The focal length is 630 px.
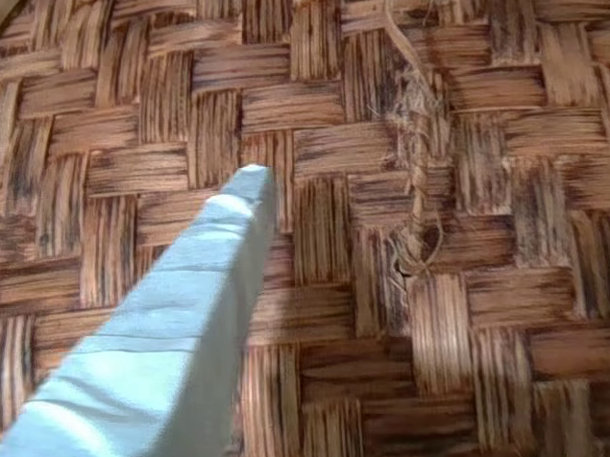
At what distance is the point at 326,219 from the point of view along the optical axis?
149 millimetres

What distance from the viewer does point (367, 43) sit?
0.525 feet

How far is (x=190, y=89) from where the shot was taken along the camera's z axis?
168 mm

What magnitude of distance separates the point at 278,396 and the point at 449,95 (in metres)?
0.08

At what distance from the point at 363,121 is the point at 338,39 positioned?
0.03 metres

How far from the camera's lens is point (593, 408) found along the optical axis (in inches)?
5.07

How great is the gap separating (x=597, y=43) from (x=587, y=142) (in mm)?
28

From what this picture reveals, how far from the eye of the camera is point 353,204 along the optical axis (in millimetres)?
149

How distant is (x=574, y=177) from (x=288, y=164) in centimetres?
6.9

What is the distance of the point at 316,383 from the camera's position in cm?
14.1

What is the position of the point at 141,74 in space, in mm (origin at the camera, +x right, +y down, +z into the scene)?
(-42, -40, 172)

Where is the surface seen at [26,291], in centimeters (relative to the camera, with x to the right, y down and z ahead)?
(-6.6, 1.5, 16.5)

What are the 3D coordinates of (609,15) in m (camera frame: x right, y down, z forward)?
(0.079, -0.056, 0.151)

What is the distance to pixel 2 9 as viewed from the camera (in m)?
0.19

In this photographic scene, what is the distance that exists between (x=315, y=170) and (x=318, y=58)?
0.03 meters

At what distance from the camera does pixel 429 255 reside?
0.14 m

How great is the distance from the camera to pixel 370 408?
13.7 cm

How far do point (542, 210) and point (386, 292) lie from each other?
41 mm
